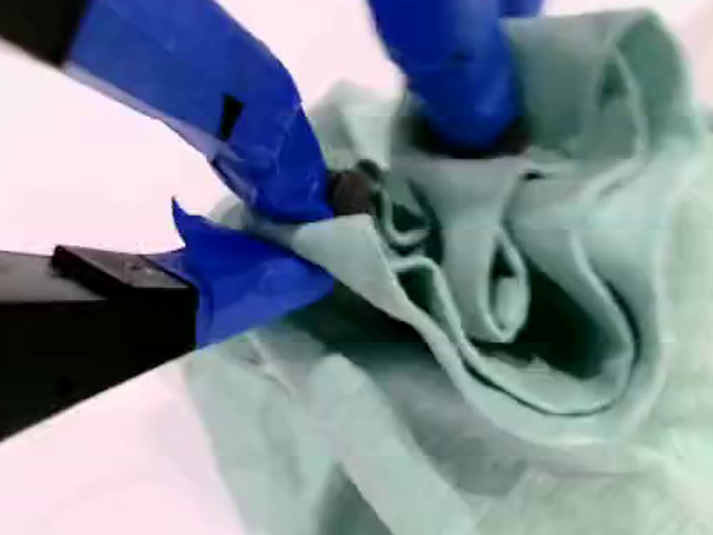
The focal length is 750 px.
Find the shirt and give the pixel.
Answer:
[572, 447]

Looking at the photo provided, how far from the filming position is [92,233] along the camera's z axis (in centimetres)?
33.3

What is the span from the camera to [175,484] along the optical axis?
242mm

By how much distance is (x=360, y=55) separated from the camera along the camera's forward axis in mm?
312

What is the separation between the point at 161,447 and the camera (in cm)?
25.2
